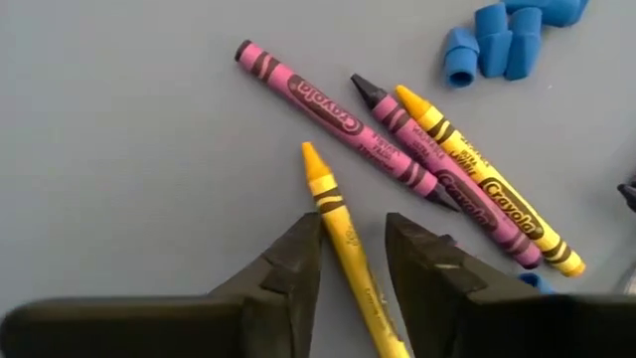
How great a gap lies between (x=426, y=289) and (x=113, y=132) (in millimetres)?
101

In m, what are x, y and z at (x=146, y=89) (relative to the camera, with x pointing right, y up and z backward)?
(-0.054, 0.028, -0.103)

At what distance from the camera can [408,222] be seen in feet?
0.315

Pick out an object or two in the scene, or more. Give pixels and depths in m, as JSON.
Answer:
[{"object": "yellow crayon", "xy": [323, 183], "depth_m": 0.103}]

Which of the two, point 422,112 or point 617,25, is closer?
point 422,112

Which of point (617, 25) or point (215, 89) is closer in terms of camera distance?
point (215, 89)

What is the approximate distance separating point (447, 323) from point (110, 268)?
95 millimetres

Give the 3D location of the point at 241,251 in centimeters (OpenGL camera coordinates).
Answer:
(-2.4, -2.3, -10.3)

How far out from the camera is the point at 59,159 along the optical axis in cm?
9.8

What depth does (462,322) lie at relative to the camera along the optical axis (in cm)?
6.1

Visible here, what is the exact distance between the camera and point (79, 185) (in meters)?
0.098

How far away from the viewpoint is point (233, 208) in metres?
0.104

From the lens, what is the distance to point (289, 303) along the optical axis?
0.212 ft

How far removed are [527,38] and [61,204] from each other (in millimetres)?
163

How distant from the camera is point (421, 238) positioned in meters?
0.084

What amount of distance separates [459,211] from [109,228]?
0.113 metres

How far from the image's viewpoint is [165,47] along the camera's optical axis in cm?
10.4
